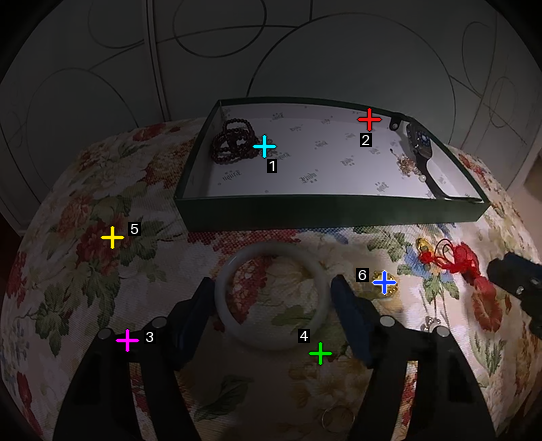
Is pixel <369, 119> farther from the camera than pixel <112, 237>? yes
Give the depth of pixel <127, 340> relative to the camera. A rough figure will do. 6 cm
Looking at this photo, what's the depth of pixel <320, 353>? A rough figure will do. 10 cm
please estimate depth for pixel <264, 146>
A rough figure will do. 21 cm
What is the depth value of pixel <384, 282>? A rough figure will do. 12 cm
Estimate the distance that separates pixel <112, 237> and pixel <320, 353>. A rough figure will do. 18 cm
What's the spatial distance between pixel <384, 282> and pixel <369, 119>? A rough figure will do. 27 cm
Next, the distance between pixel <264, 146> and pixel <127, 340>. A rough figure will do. 21 cm
